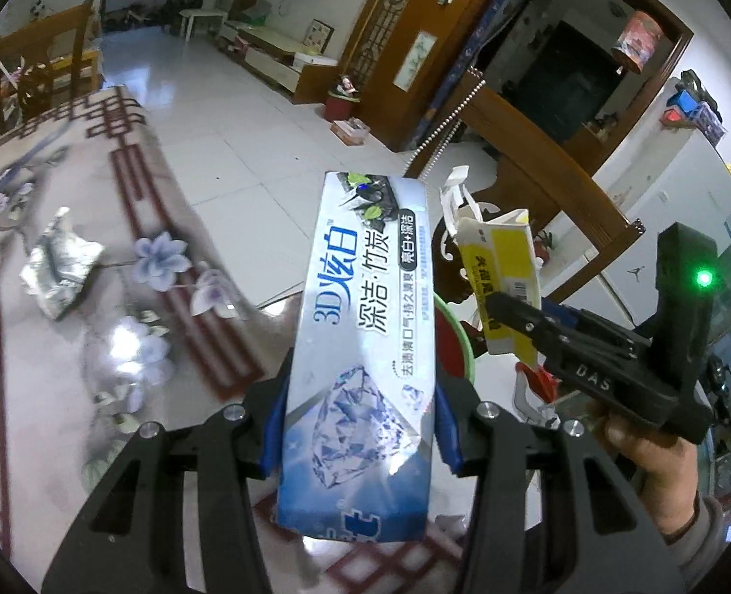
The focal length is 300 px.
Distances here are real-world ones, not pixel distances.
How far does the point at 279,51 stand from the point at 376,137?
1.183 m

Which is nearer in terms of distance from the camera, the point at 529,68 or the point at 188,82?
the point at 188,82

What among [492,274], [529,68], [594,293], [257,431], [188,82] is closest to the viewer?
[257,431]

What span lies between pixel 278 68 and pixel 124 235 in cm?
257.4

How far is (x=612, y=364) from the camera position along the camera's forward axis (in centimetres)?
10.7

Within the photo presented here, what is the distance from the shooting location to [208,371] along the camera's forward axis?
198 mm

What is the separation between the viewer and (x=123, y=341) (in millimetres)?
176

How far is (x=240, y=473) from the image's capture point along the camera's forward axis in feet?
0.199

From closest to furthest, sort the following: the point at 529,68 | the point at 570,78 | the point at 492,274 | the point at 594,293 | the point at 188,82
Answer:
1. the point at 492,274
2. the point at 594,293
3. the point at 188,82
4. the point at 570,78
5. the point at 529,68

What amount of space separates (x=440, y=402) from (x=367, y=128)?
219.2 centimetres

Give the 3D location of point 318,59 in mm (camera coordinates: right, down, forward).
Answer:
(-381, -1921, 1858)

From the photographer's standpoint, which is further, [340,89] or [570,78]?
[570,78]

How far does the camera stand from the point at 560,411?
3.819 feet

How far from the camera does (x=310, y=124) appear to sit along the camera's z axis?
190.8cm

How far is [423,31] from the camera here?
56.03 inches

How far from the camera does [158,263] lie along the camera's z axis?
0.727ft

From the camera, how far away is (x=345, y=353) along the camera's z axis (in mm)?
95

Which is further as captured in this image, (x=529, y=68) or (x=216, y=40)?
(x=529, y=68)

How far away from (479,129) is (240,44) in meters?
3.113

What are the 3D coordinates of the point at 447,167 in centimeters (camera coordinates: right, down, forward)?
(70.4, -109.1, 232.1)

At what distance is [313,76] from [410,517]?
102.56 inches

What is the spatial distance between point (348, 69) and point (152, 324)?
253.1cm

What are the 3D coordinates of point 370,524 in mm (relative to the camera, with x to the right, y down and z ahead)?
(2, 69, 72)
